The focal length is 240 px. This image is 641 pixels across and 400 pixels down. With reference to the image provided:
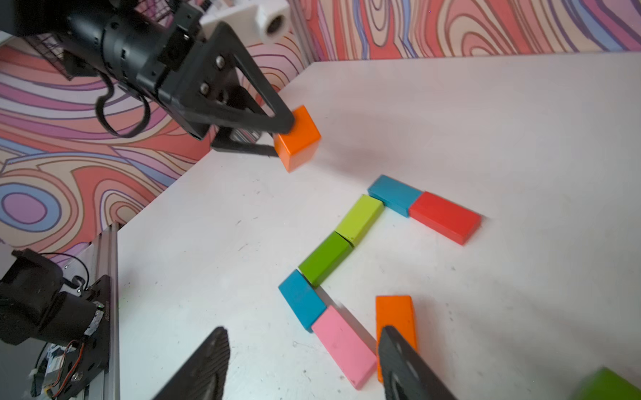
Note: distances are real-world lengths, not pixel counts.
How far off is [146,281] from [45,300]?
12.0 centimetres

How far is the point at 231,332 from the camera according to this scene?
279 mm

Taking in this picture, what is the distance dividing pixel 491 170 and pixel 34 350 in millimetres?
748

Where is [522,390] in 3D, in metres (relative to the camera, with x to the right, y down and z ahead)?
(0.135, 0.120, 0.169)

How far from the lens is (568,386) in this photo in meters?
0.164

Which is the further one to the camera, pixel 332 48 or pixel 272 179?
pixel 332 48

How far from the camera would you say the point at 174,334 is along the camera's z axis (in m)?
0.308

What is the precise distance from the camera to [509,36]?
42.0 cm

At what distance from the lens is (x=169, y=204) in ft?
1.777

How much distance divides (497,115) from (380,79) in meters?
0.254

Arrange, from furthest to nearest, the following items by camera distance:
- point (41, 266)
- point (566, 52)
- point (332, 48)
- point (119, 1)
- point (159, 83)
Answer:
1. point (332, 48)
2. point (566, 52)
3. point (41, 266)
4. point (119, 1)
5. point (159, 83)

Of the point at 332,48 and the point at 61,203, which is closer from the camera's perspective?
the point at 61,203

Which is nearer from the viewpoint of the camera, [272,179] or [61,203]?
[272,179]

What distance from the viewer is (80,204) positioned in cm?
54.7

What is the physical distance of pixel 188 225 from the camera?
0.457m

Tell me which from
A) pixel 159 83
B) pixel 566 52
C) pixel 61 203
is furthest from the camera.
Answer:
pixel 61 203

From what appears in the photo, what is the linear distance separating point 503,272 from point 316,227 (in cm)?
20.0

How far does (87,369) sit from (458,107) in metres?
0.629

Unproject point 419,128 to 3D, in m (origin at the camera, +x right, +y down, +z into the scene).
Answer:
(0.148, -0.102, 0.376)

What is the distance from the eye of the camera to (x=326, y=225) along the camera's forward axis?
0.325 meters

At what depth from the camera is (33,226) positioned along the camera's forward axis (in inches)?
19.93

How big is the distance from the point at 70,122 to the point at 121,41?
19.51 inches

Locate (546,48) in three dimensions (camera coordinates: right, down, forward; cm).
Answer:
(34.7, -21.9, 39.6)
